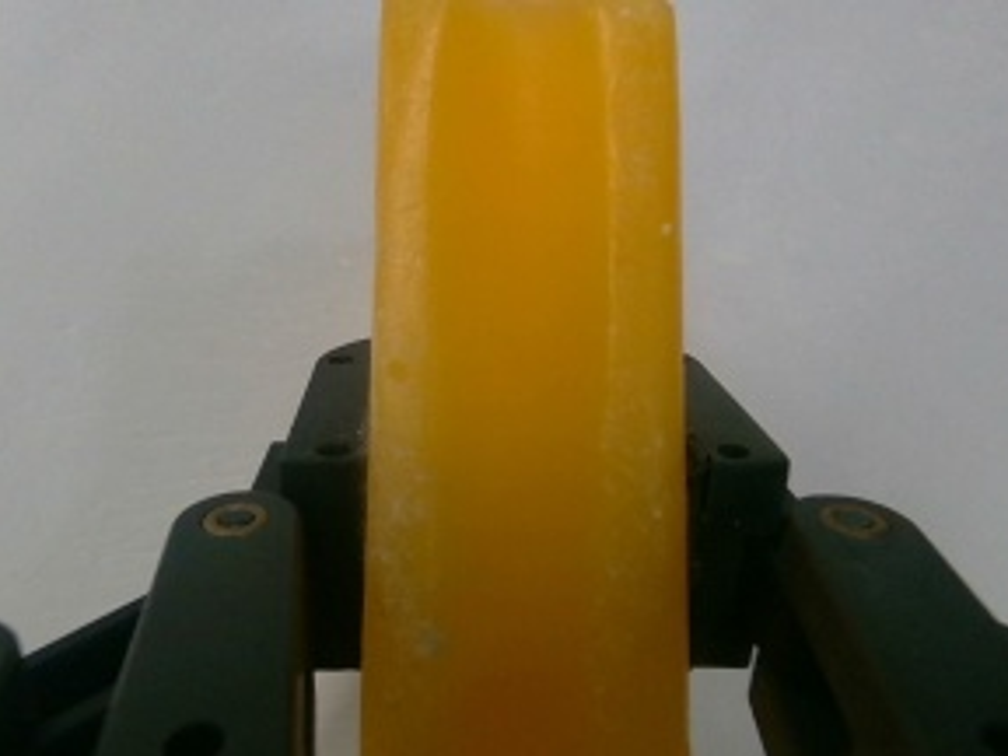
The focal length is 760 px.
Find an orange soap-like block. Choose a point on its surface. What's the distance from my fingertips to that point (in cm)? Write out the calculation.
Where the fingertips would meet: at (485, 387), depth ≈ 10.8 cm
Orange soap-like block: at (526, 593), depth ≈ 7.6 cm
Forward = object depth − fingertip depth = 7.6 − 10.8 = -3.2 cm
Right of the fingertips ≈ 0.3 cm
Down from the fingertips ≈ 2.2 cm
Total distance = √(forward² + right² + down²) = √((-3.2)² + 0.3² + 2.2²) = 3.9 cm
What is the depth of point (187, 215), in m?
0.141
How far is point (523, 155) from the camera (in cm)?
8.2
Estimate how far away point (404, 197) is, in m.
0.084
